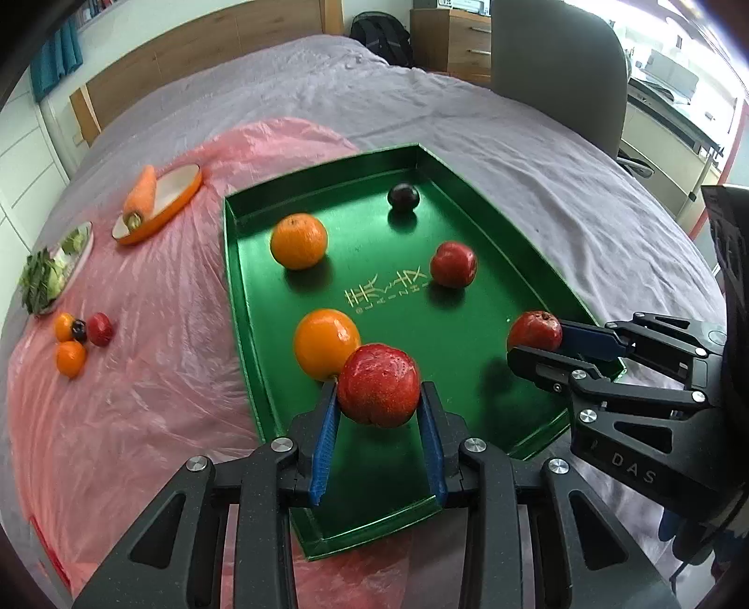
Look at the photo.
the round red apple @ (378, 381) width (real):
0.03 meters.
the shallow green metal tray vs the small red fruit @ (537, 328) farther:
The shallow green metal tray.
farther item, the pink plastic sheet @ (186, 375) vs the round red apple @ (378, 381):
The pink plastic sheet.
